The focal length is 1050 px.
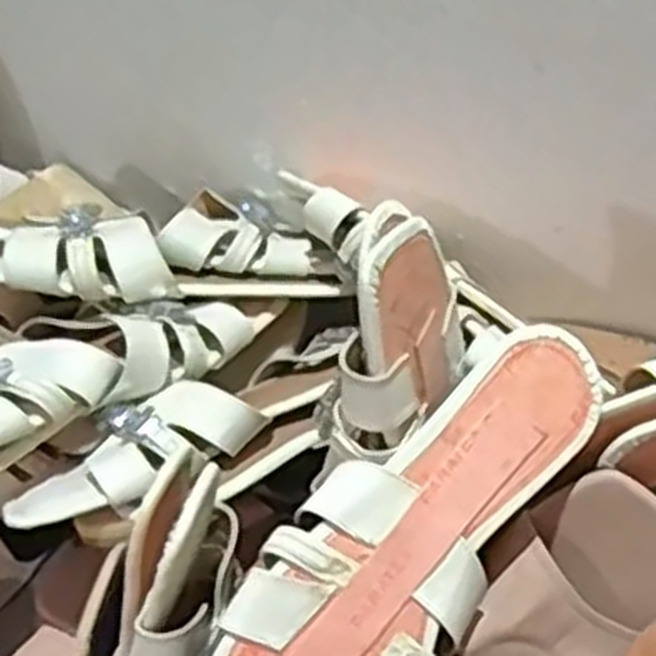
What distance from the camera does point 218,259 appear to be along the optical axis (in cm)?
59.5

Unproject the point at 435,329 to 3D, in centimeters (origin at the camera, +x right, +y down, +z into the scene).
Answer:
(4.7, 0.1, 45.6)

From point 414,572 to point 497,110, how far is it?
0.262m

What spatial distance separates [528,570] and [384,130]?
0.276 m

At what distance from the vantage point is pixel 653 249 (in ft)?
1.908

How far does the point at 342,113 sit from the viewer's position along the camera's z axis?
2.048 feet

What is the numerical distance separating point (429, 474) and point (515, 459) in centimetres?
3.8

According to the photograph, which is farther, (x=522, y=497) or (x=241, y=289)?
(x=241, y=289)

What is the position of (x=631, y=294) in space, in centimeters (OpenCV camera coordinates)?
(18.0, -2.0, 60.8)

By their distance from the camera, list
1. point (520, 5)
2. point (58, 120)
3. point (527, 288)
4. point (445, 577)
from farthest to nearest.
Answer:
point (58, 120) > point (527, 288) > point (520, 5) > point (445, 577)

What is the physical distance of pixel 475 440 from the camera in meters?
0.432

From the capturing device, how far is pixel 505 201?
1.990 feet

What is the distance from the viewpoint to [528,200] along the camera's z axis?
1.962ft

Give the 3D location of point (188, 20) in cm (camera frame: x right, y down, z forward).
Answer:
(-8.0, -17.8, 63.6)

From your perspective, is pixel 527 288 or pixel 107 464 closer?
pixel 107 464

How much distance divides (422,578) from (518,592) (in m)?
0.062

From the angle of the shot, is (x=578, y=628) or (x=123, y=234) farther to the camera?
(x=123, y=234)

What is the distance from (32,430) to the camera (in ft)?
1.685

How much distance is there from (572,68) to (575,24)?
0.025m

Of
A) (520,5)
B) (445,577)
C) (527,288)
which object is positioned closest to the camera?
(445,577)

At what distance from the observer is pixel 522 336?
44.3cm

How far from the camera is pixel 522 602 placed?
460 millimetres

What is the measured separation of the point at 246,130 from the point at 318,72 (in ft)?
0.235
